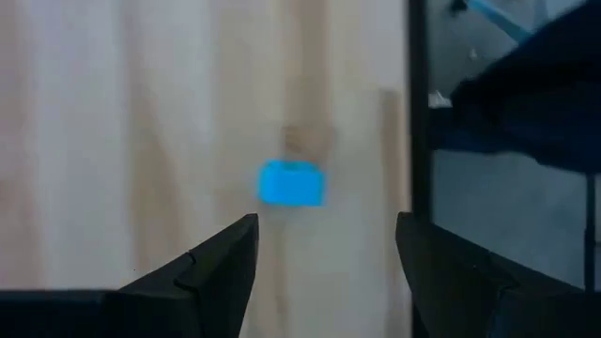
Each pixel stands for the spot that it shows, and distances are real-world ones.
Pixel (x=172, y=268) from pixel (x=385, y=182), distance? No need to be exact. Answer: 7 inches.
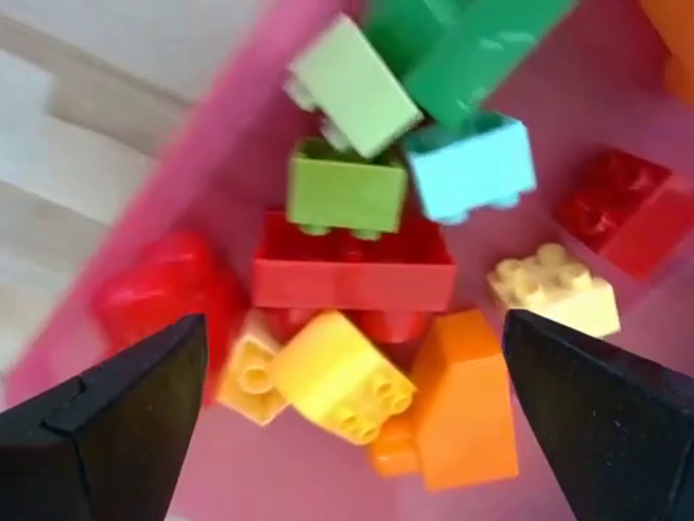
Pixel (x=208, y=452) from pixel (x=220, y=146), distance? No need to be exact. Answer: 6 inches.
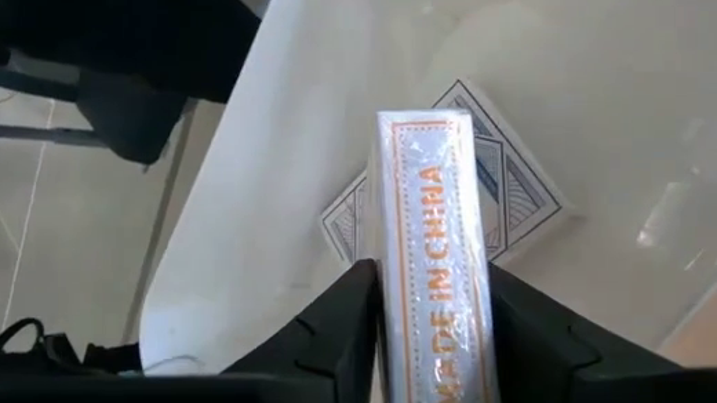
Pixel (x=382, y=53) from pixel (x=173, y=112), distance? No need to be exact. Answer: 40 inches.
